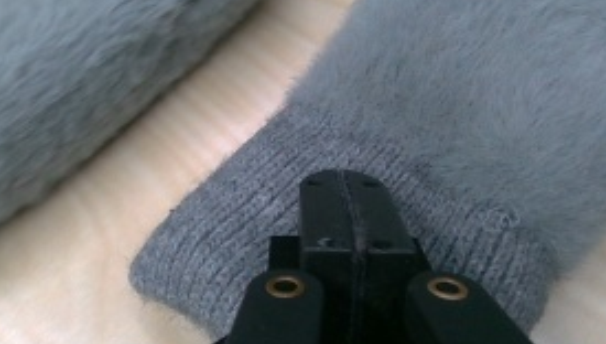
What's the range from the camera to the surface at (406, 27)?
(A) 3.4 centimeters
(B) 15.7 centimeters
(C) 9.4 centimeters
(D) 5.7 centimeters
B
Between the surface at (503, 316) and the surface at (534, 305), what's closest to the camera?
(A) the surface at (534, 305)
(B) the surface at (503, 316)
B
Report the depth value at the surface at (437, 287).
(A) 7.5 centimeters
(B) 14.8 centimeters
A
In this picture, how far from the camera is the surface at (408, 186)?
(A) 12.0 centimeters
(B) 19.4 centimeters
A
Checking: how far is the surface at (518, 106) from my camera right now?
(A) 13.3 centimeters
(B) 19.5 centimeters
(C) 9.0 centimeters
A
